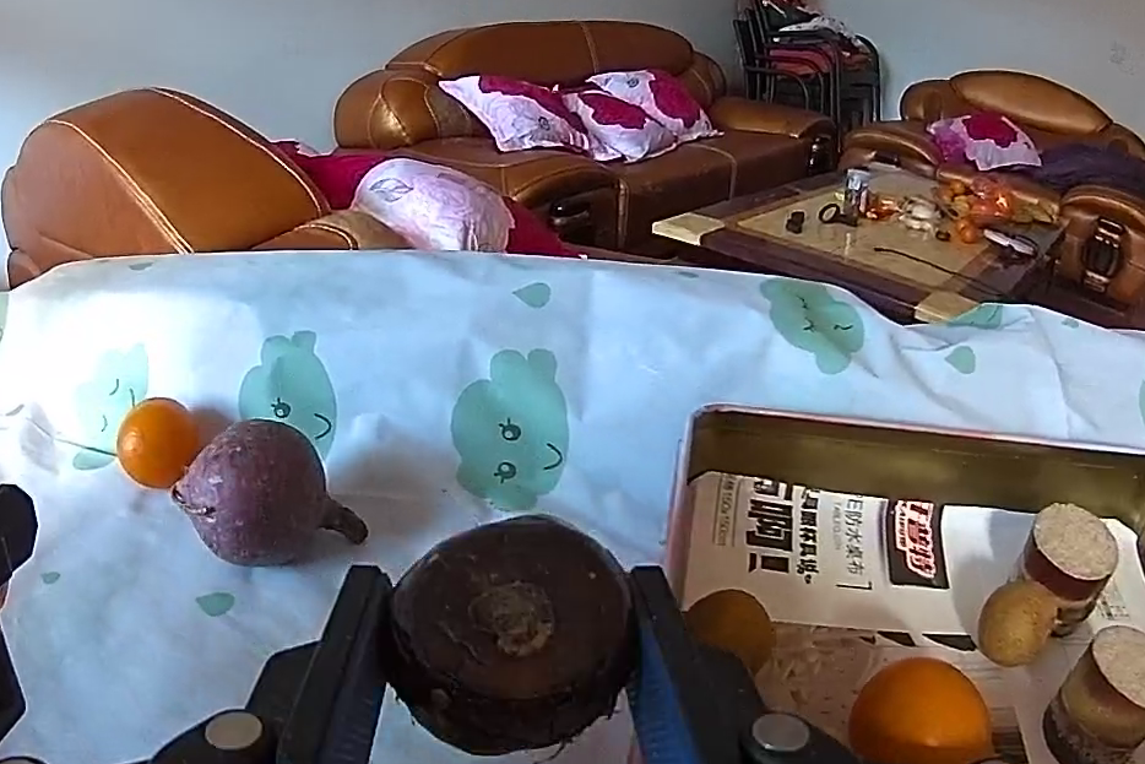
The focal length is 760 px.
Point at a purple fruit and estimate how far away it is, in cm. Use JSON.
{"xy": [255, 498], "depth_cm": 23.2}
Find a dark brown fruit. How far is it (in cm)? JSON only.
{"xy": [506, 648], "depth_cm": 9.8}
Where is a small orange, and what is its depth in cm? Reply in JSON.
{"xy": [916, 714], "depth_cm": 14.4}
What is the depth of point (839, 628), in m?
0.206
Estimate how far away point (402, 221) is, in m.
1.297
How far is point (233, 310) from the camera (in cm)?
30.6
